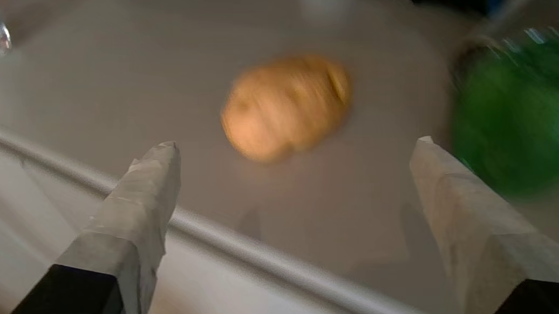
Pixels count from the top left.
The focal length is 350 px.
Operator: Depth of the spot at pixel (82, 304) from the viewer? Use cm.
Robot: 6.3 centimetres
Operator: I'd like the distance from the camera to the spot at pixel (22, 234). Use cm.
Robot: 37.9 centimetres
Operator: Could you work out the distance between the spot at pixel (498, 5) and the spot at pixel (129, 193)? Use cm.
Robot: 34.8 centimetres
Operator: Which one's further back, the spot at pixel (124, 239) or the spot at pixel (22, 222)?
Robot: the spot at pixel (22, 222)
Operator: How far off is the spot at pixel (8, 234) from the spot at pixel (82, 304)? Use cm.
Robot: 46.5 centimetres
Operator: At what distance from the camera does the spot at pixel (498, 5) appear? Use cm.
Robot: 30.9 centimetres
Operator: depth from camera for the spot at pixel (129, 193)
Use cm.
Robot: 9.6 centimetres
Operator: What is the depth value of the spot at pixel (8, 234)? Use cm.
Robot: 41.3 centimetres
